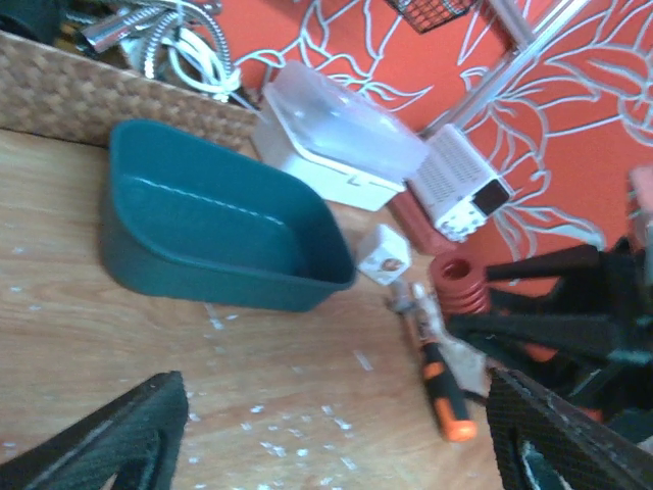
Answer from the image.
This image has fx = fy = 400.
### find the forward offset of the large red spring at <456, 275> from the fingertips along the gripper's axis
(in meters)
Approximately 0.125 meters.

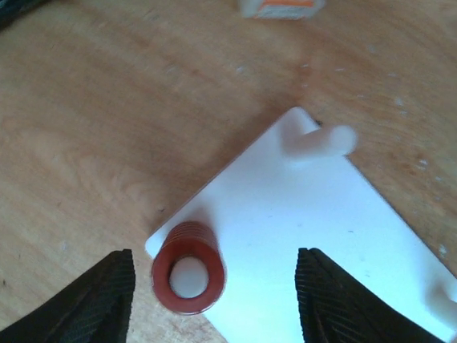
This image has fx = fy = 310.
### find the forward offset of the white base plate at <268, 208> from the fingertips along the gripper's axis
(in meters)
Approximately 0.075 meters.

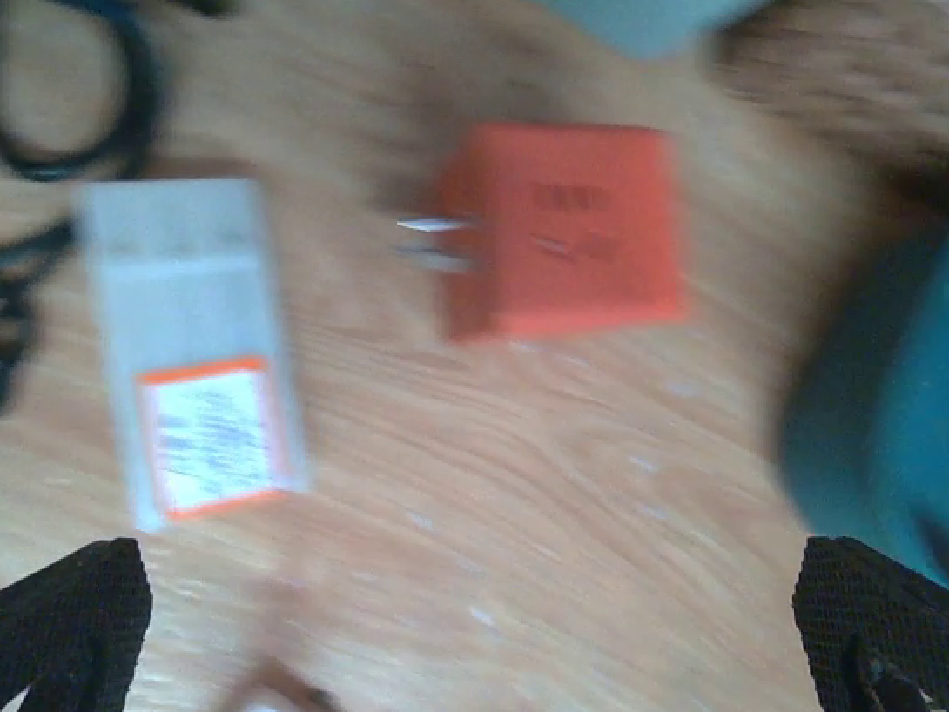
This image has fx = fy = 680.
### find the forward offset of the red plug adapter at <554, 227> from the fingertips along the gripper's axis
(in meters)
Approximately 0.110 meters.

